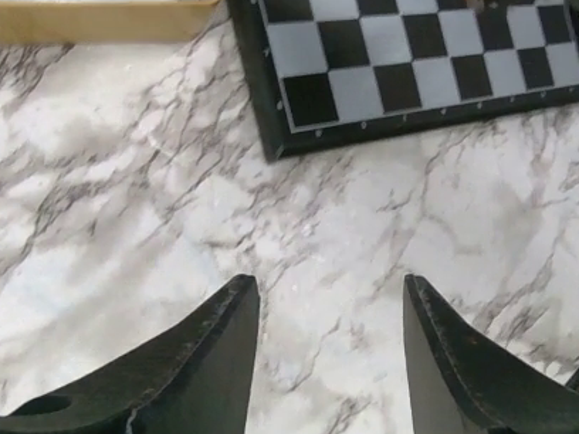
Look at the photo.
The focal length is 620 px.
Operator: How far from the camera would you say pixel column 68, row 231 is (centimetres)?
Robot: It's roughly 32.6 centimetres from the lens.
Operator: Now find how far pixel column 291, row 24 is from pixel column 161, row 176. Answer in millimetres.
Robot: Approximately 118 millimetres.
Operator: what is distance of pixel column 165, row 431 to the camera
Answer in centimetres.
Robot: Roughly 7.4 centimetres.
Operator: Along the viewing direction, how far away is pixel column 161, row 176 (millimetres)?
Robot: Roughly 346 millimetres from the viewpoint.
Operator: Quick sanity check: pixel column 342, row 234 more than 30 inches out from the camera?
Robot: No
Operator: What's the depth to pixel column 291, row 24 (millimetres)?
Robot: Its depth is about 366 millimetres.
